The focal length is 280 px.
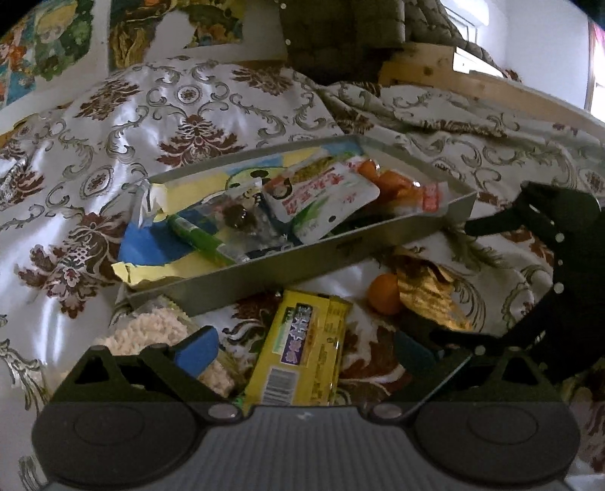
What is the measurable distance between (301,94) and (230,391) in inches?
26.54

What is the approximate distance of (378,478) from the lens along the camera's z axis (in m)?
0.038

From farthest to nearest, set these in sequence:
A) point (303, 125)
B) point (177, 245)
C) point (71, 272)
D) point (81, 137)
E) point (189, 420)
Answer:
point (303, 125) → point (81, 137) → point (177, 245) → point (71, 272) → point (189, 420)

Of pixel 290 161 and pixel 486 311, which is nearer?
pixel 486 311

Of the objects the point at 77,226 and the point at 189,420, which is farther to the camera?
the point at 77,226

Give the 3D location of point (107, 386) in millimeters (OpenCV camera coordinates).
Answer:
(-56, 35, 58)

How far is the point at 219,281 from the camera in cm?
18.5

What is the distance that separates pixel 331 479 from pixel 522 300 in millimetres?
232

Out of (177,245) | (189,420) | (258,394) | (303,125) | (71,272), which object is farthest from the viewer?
(303,125)

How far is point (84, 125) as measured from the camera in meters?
0.380

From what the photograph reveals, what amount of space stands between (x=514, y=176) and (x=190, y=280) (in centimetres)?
46.6

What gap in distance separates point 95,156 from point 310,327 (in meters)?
0.464

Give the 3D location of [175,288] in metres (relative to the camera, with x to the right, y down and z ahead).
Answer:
(-0.086, 0.018, 0.171)

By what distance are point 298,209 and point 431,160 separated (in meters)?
0.279

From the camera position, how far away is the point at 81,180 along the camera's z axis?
328 mm

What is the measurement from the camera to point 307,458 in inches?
1.77

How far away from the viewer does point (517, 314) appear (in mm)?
177

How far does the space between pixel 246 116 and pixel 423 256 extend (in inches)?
18.47

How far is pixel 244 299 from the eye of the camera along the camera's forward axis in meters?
0.211

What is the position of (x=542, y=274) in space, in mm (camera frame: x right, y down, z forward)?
(243, 13, 212)

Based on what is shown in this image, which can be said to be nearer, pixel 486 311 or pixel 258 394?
pixel 258 394

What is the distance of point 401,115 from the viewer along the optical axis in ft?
1.679

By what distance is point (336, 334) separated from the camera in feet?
0.598
